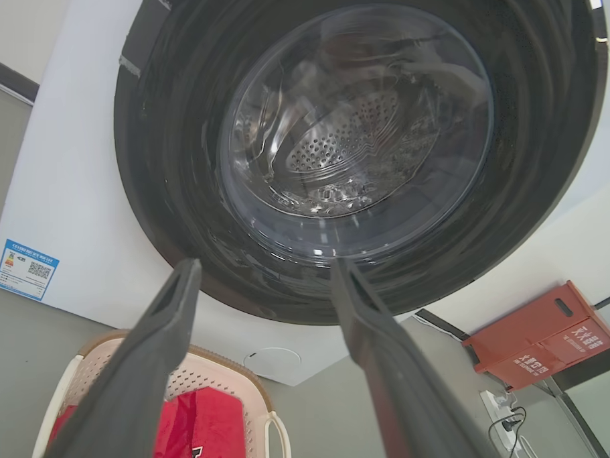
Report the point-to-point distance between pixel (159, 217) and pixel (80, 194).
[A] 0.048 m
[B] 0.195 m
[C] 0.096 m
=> C
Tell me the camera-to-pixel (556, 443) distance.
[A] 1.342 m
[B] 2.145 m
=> A
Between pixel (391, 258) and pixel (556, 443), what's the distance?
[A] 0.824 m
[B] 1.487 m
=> B
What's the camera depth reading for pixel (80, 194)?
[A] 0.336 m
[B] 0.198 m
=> A
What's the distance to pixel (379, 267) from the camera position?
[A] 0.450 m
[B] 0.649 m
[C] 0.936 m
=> A
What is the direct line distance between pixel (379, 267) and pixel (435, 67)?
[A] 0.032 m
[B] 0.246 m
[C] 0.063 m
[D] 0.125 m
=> B
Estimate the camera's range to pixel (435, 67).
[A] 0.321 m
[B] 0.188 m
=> A
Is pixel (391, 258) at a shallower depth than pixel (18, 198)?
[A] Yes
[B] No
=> B
